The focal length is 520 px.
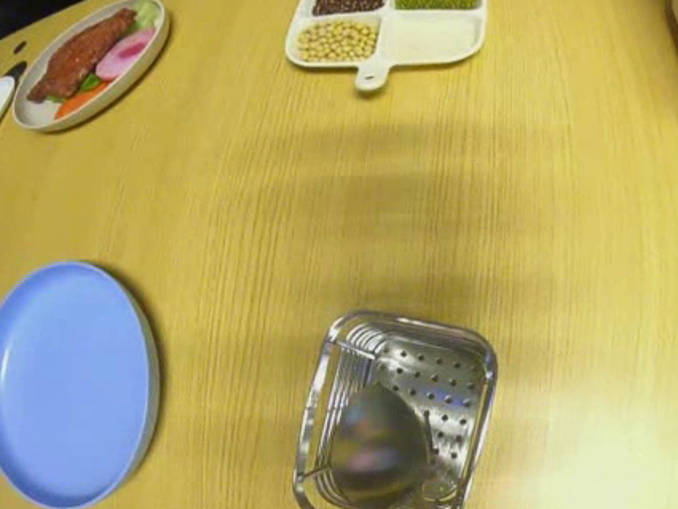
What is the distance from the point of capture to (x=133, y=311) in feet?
1.142

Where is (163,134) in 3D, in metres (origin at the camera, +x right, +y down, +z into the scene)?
(-0.156, -0.132, 0.449)

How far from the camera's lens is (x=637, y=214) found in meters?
0.291

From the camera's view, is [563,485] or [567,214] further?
[567,214]

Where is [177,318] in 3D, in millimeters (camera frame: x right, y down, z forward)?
(-119, 49, 373)

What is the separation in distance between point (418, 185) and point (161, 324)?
216mm

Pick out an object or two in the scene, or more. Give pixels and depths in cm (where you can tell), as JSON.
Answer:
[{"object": "metal spoon", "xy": [377, 447]}, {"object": "square wire cutlery holder", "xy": [453, 355]}, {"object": "blue plate", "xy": [67, 383], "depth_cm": 37.5}]

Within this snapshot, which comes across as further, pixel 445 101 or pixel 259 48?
pixel 259 48

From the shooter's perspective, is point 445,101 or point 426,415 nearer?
point 426,415

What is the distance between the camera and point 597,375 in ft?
0.868

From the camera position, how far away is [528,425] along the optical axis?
0.269m

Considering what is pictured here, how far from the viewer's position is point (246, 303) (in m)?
0.359

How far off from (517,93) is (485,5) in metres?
0.112

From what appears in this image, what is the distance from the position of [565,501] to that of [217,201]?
33.9 centimetres

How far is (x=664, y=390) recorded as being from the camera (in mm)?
248

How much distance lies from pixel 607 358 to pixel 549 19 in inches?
12.39

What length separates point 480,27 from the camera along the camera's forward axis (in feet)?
1.198

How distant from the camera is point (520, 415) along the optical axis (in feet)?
0.893
